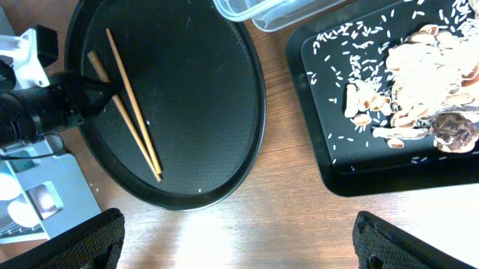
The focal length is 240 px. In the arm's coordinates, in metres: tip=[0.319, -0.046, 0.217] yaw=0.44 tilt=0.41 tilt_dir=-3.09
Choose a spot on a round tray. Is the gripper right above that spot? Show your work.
Round tray: at (188, 54)
Where the gripper would land: (304, 120)
Error right in the picture ≈ -0.163 m
Error up in the picture ≈ 0.074 m
Picture right, in the arm's axes = (cos(yaw), sin(yaw)) = (cos(0.44), sin(0.44)) = (0.905, 0.426)
Picture up, in the arm's axes = (-sin(yaw), cos(yaw)) = (-0.426, 0.905)
Move = error right * picture right + error up * picture up = -0.163 * (0.905, 0.426) + 0.074 * (-0.426, 0.905) = (-0.179, -0.002) m
Goal = tip + move = (0.319, -0.046) + (-0.179, -0.002) = (0.140, -0.048) m
Length of the move = sqrt((-0.179)^2 + (-0.002)^2) = 0.179 m
Lined up (within 0.02 m)? 0.179 >= 0.02, so no
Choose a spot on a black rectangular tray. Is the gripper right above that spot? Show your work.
Black rectangular tray: at (370, 170)
Where the gripper would land: (304, 120)
Error right in the picture ≈ 0.076 m
Error up in the picture ≈ -0.058 m
Picture right, in the arm's axes = (cos(yaw), sin(yaw)) = (cos(0.44), sin(0.44)) = (0.905, 0.426)
Picture up, in the arm's axes = (-sin(yaw), cos(yaw)) = (-0.426, 0.905)
Move = error right * picture right + error up * picture up = 0.076 * (0.905, 0.426) + (-0.058) * (-0.426, 0.905) = (0.093, -0.020) m
Goal = tip + move = (0.319, -0.046) + (0.093, -0.020) = (0.412, -0.066) m
Length of the move = sqrt(0.093^2 + (-0.020)^2) = 0.095 m
Lined up (within 0.02 m)? 0.095 >= 0.02, so no
